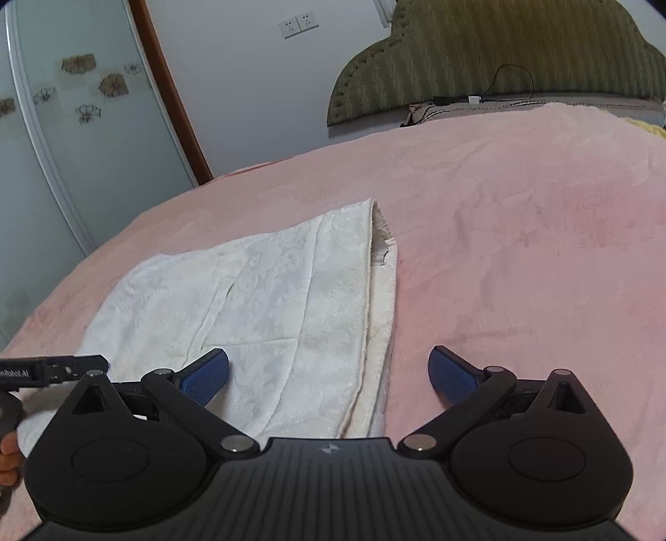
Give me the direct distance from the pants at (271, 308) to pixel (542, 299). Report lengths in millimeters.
The distance is about 150mm.
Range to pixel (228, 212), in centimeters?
46.4cm, roughly.
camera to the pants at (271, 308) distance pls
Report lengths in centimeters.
Looks like 16.1cm.
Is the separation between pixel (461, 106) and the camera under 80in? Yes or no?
Yes.
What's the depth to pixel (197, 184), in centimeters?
151.1cm or so.
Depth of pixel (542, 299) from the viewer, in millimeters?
Looks like 144mm.
